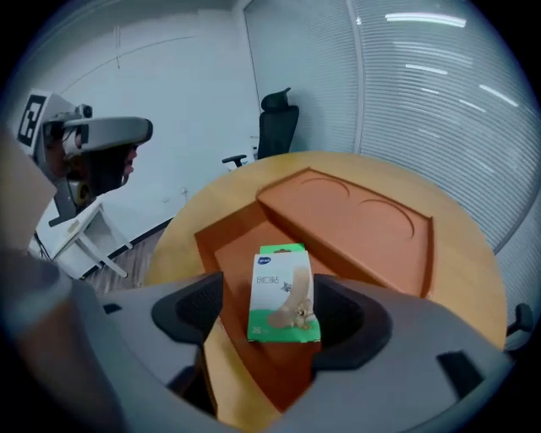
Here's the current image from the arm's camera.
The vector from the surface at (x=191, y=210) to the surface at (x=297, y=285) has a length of 34.5 cm.
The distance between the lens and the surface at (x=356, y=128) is 61.2 cm.
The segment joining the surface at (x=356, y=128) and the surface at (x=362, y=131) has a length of 4.4 cm.
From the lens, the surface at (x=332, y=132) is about 77.1 cm away.
